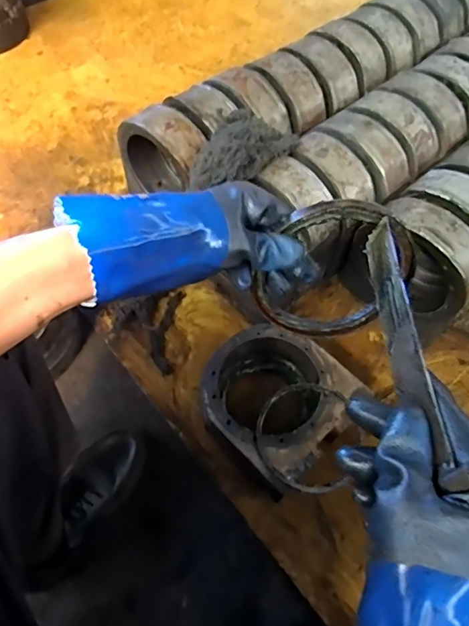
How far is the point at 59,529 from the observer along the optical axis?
641mm

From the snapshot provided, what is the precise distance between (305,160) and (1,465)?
2.298ft

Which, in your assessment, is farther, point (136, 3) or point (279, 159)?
point (136, 3)

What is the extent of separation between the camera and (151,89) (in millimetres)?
1363

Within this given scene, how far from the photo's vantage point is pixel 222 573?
0.738 metres

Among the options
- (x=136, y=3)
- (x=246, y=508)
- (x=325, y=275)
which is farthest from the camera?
(x=136, y=3)

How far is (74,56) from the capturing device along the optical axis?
1.408m

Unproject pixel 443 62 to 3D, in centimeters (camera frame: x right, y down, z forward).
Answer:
(46.4, -55.4, 103.1)

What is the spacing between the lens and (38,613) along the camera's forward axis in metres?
0.689

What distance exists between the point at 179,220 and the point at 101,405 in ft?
1.959

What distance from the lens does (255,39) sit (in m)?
1.491

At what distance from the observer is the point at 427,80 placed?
3.223 ft

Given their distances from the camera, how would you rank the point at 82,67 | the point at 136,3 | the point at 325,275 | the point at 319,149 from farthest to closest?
the point at 136,3
the point at 82,67
the point at 325,275
the point at 319,149

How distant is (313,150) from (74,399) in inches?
25.49

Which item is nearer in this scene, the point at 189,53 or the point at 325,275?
the point at 325,275

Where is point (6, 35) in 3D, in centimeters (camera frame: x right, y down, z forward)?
(-68.7, -83.3, 139.3)

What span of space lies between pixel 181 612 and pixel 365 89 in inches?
42.56

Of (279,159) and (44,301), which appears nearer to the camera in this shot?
(44,301)

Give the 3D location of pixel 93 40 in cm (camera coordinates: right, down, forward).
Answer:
(-44.1, -85.1, 144.9)

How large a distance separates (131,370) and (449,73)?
0.926m

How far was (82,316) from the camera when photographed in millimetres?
901

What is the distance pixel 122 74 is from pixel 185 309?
858mm

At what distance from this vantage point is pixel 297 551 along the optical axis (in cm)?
75.5
